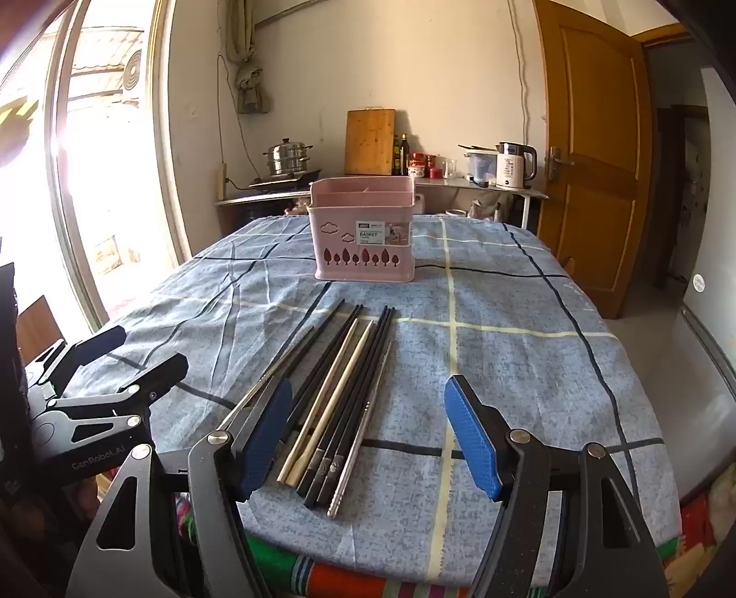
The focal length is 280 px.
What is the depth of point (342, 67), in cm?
132.6
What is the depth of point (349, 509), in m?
0.145
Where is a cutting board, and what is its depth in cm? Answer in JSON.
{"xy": [369, 134], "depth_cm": 150.8}
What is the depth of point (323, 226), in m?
0.381
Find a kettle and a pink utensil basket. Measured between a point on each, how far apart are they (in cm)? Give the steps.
Kettle: pixel (512, 175), depth ≈ 110.3 cm
Pink utensil basket: pixel (359, 216), depth ≈ 36.3 cm
Gap in the image plane ≈ 86.6 cm
Depth gap = 110.3 − 36.3 = 74.0 cm
Total distance = √(gap in the image plane² + depth gap²) = √(86.6² + 74.0²) = 113.9 cm
